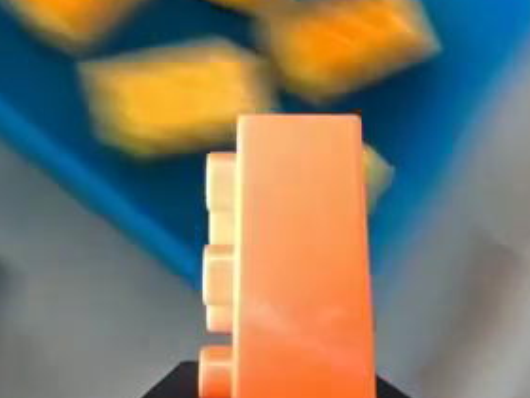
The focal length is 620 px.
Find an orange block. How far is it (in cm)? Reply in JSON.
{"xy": [292, 283], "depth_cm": 8.8}
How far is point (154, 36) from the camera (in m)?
0.27
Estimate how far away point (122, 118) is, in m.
0.24
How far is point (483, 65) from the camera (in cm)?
25.3
